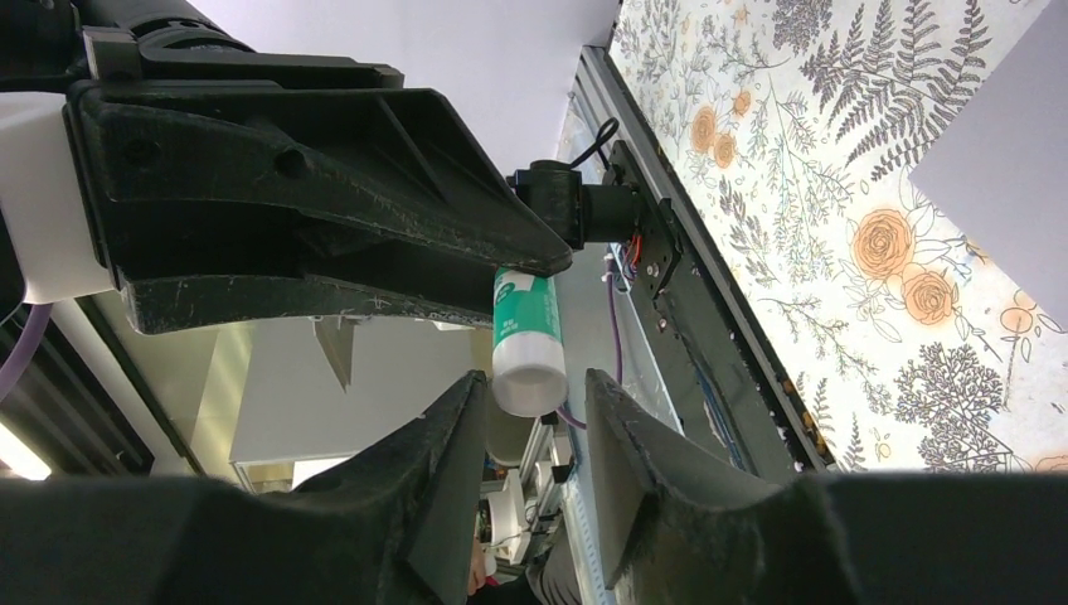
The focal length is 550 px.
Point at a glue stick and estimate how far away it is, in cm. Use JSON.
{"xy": [528, 347], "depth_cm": 13.8}
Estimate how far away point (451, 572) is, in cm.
8.5
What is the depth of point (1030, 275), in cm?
23.3
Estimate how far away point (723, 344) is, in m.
0.457
